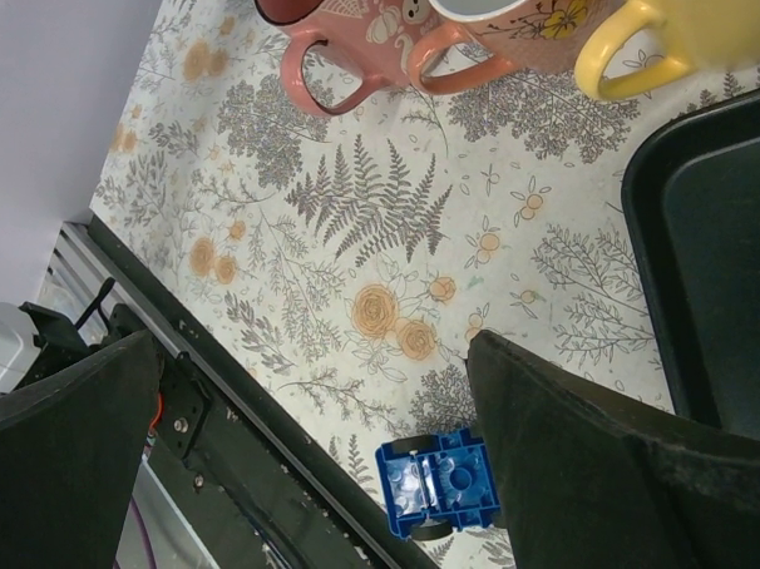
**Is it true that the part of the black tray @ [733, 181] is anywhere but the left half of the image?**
Yes

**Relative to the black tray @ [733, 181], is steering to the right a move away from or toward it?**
Toward

